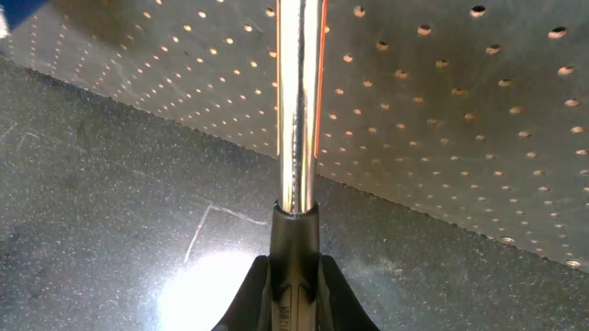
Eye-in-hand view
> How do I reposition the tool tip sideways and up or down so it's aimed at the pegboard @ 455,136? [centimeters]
8.5 to the right / 1.3 up
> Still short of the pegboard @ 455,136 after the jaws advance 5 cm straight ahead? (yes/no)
Yes
